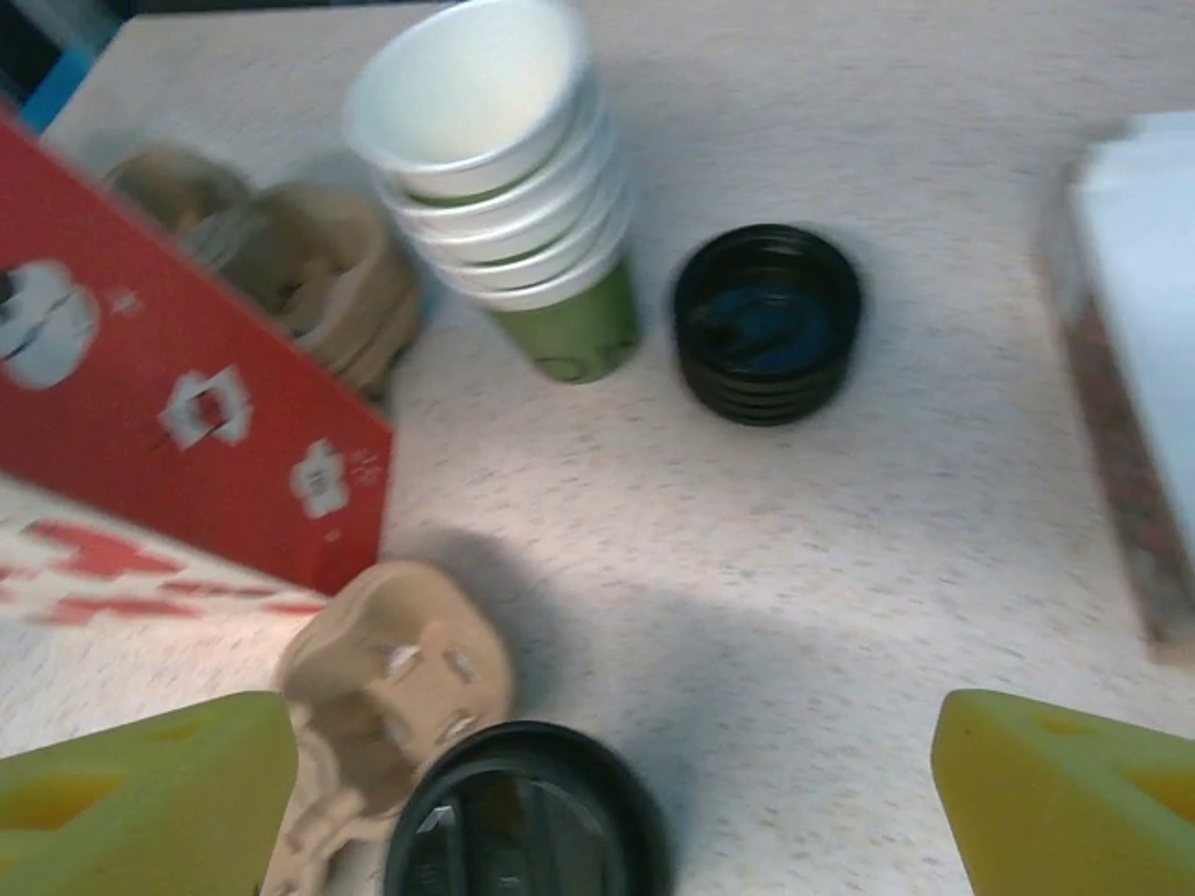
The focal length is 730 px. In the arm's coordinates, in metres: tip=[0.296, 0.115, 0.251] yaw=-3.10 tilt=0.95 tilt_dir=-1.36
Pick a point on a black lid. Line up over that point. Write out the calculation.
Black lid: pixel (529, 811)
Spot straight below the gripper: (745, 791)
Error right in the image ≈ -0.053 m
Error up in the image ≈ -0.008 m
Image right, in the arm's axes = (cos(yaw), sin(yaw)) = (cos(-3.10), sin(-3.10)) = (-0.999, -0.042)
Image up, in the arm's axes = (-sin(yaw), cos(yaw)) = (0.042, -0.999)
Move = error right × image right + error up × image up = -0.053 × (-0.999, -0.042) + (-0.008) × (0.042, -0.999) = (0.053, 0.010) m
New position = tip + move = (0.296, 0.115) + (0.053, 0.010) = (0.349, 0.125) m
Distance to move = √(0.053² + 0.010²) = 0.054 m
Lined up to begin with (within 0.02 m)? 0.054 ≥ 0.02, so no
